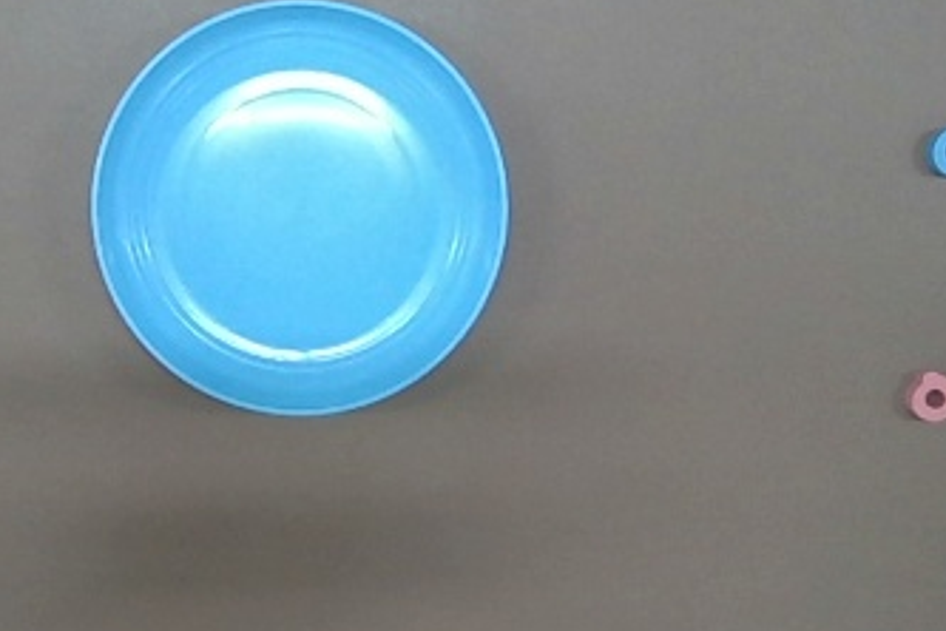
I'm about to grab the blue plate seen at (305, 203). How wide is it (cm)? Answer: roughly 20.1 cm
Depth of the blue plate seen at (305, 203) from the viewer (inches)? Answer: roughly 21.4 in
